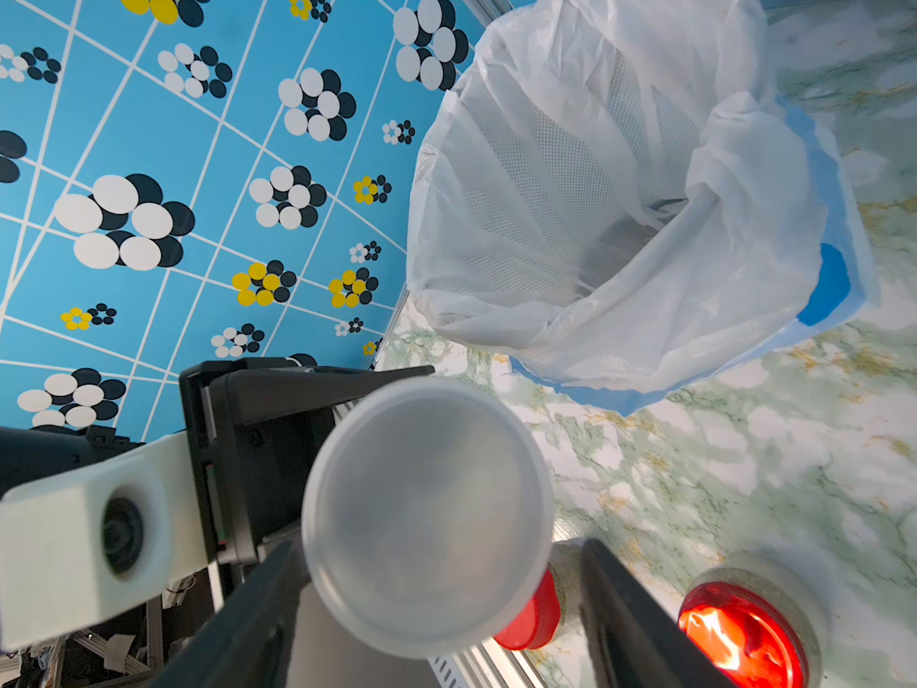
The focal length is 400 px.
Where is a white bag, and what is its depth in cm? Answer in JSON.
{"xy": [618, 215], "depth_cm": 44.1}
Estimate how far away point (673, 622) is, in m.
0.071
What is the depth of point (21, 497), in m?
0.085
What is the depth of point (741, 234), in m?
0.178
